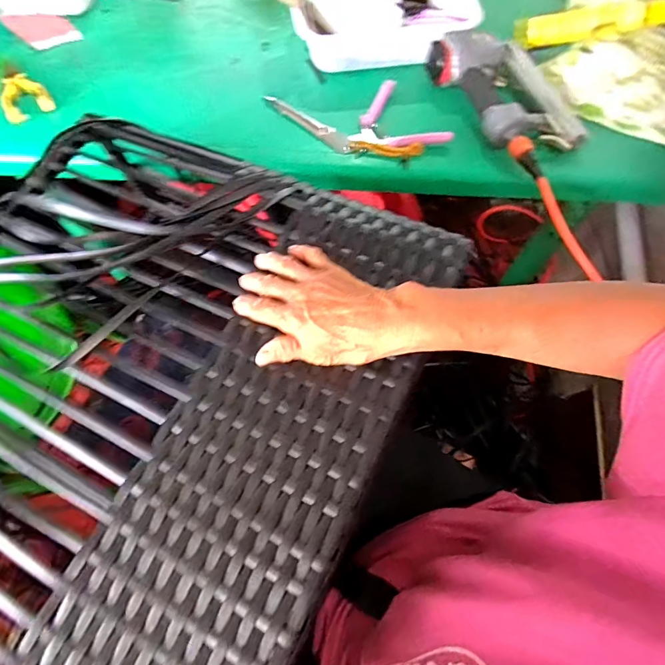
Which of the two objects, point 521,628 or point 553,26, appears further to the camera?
point 553,26

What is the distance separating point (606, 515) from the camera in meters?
0.231

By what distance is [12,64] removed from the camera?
64.6 cm

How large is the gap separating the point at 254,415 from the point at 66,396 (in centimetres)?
17.4

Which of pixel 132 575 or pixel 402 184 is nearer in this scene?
pixel 132 575

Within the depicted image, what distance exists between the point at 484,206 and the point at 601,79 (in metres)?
0.392

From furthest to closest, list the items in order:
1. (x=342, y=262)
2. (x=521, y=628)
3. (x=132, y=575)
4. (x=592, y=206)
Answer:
(x=592, y=206), (x=342, y=262), (x=132, y=575), (x=521, y=628)

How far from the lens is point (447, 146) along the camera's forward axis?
0.563 meters

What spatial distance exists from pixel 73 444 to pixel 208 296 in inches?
6.66

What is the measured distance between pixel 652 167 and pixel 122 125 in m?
0.708

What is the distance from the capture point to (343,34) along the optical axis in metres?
0.623

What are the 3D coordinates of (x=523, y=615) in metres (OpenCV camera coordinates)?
(0.104, 0.154, 0.210)

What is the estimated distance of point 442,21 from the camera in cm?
58.7

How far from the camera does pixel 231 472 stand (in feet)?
0.996

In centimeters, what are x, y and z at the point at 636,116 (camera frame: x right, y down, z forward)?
(45.3, -32.1, 57.6)

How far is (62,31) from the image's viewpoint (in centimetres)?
67.5

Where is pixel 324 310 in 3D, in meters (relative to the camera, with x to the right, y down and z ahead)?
(-0.006, -0.017, 0.302)

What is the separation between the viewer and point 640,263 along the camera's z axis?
63.4 cm

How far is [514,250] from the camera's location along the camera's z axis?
1.001 metres

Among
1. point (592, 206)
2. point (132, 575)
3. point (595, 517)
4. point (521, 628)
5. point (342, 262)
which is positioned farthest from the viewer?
point (592, 206)

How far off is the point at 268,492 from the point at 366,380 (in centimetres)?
11.6

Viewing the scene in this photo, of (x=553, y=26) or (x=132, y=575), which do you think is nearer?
(x=132, y=575)

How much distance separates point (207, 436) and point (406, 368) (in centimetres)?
17.3
